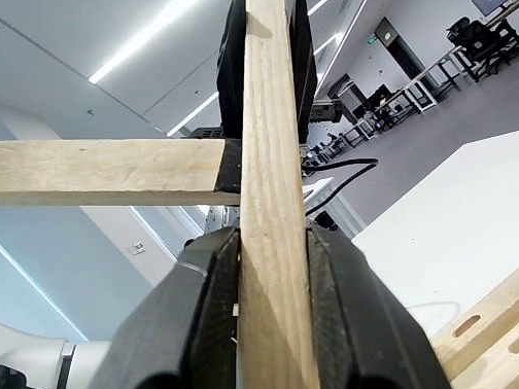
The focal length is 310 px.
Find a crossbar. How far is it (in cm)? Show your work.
Location: (82, 170)
Endpoints: (94, 140), (94, 205)
Apparent size = 205 − 140 = 65 px
Real size ≈ 3.0 cm
Depth = focal length × real size / apparent size = 310 × 3.0 / 65 = 14.3 cm
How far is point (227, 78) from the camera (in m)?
0.153
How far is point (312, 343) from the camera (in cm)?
7.9
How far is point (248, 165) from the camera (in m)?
0.109
